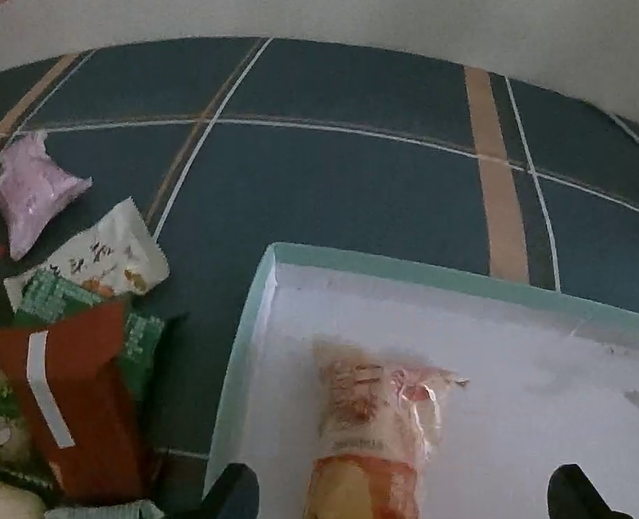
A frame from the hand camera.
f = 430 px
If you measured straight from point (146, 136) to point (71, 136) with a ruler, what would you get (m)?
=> 0.073 metres
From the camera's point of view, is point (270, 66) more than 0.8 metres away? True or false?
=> False
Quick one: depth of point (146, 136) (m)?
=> 0.288 metres
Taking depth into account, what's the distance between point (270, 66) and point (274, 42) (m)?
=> 0.055 metres
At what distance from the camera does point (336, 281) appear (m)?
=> 0.203 metres
